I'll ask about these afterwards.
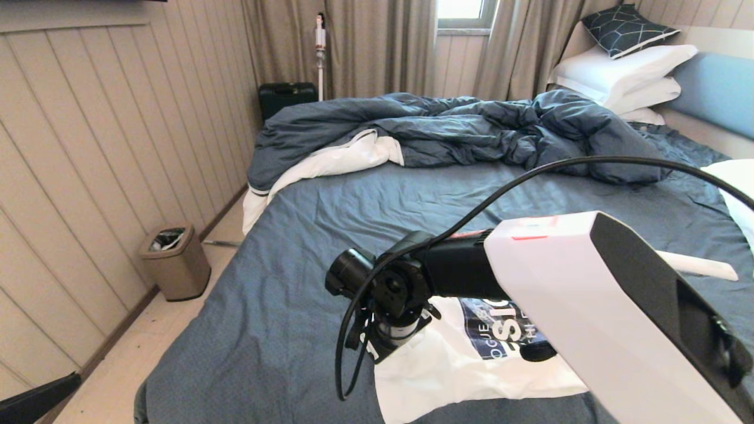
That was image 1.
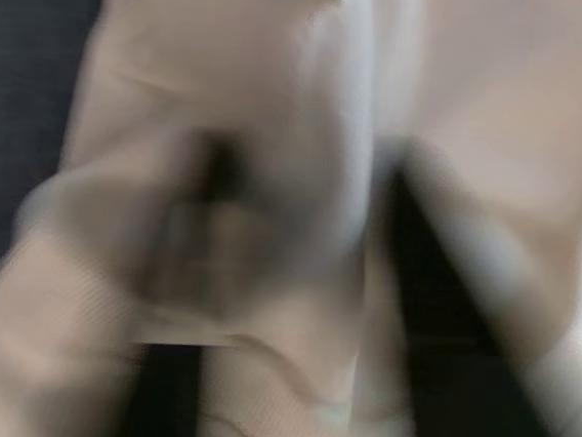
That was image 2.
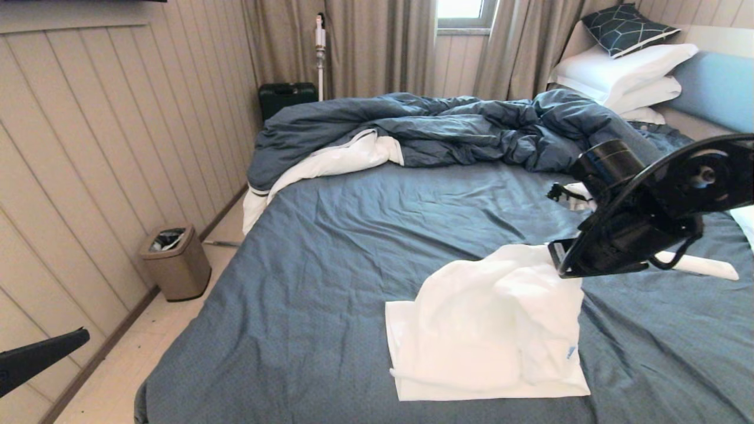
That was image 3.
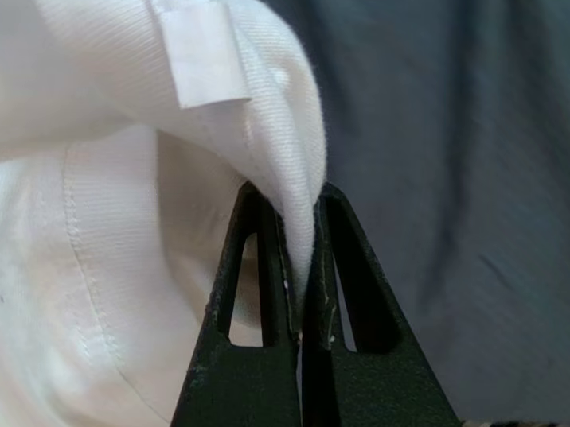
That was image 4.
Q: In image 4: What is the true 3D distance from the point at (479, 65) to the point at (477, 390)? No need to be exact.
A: roughly 8 inches
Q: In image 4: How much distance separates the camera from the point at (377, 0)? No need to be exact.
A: roughly 10 inches
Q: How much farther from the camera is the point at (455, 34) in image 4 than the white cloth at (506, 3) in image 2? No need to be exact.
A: 6 inches
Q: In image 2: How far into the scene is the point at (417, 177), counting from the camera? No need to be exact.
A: roughly 4 inches
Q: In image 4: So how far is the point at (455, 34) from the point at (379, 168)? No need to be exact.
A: roughly 3 inches
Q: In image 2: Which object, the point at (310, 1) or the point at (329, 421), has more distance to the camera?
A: the point at (329, 421)
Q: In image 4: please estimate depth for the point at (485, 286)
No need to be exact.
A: roughly 12 inches
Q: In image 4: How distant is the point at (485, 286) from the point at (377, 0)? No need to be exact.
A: roughly 7 inches
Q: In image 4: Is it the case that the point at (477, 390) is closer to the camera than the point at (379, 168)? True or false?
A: false
